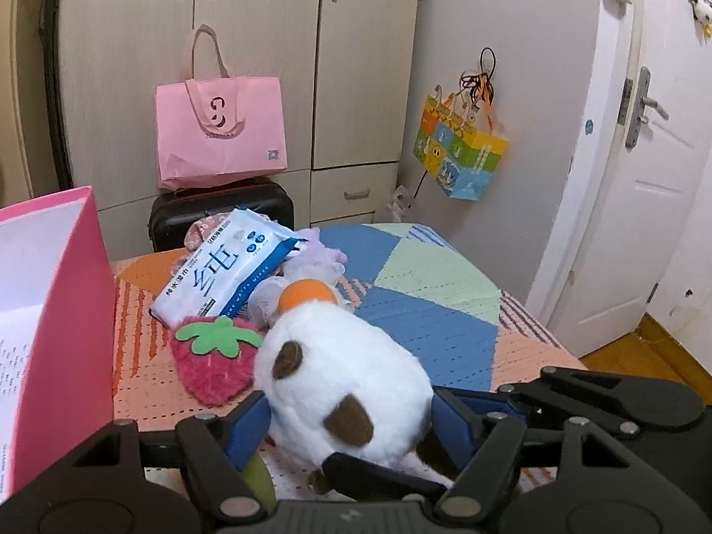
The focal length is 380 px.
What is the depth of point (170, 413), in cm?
22.3
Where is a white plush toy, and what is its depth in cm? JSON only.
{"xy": [339, 384], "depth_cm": 14.2}
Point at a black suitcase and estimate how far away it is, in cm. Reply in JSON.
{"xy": [176, 211], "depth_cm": 78.3}
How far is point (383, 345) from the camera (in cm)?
15.7
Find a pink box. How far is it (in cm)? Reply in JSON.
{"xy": [28, 291], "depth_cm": 27.0}
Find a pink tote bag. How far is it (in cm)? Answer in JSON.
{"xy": [221, 129], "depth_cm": 78.1}
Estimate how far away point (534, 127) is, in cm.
73.8
